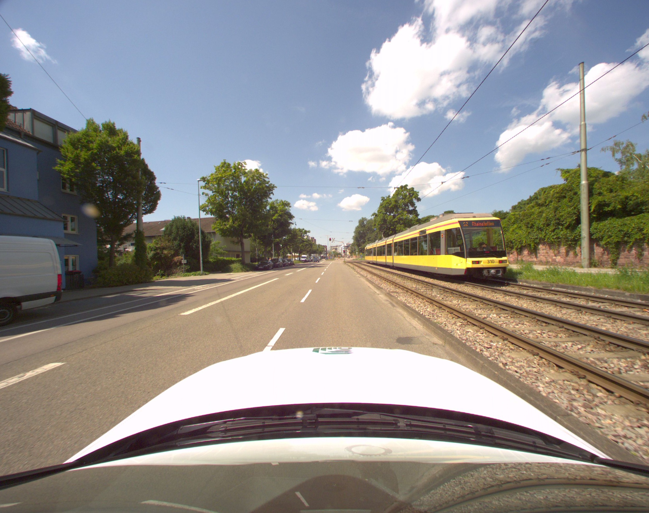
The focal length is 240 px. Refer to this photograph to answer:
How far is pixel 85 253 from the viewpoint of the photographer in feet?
57.4

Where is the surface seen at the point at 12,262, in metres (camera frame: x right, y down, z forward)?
(-9.56, 0.23, 7.34)

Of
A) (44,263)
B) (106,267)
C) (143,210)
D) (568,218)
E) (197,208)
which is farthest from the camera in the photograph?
(197,208)

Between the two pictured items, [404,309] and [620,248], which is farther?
[620,248]

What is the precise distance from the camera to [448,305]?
23.4 feet

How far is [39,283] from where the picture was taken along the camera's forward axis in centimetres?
796

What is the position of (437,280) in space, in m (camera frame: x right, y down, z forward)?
(6.13, 1.40, 13.74)

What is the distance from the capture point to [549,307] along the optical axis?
6315mm

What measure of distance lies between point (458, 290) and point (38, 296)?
14818 millimetres

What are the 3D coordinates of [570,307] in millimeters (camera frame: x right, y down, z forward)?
(6147, 1310, 6193)

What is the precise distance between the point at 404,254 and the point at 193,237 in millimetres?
22947

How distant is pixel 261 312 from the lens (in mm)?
6651

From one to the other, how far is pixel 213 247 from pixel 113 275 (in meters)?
20.1

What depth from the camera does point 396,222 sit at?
58.6 metres

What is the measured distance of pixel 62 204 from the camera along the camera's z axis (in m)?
16.1

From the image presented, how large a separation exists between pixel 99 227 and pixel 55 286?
10756 millimetres

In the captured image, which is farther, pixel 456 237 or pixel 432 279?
pixel 456 237

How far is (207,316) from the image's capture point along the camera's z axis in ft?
20.6

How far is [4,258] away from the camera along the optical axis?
282 inches

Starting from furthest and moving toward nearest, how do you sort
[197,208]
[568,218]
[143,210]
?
[197,208], [143,210], [568,218]

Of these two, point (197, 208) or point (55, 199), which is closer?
point (55, 199)

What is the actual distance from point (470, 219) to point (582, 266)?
916 cm

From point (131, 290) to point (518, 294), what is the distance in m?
18.6
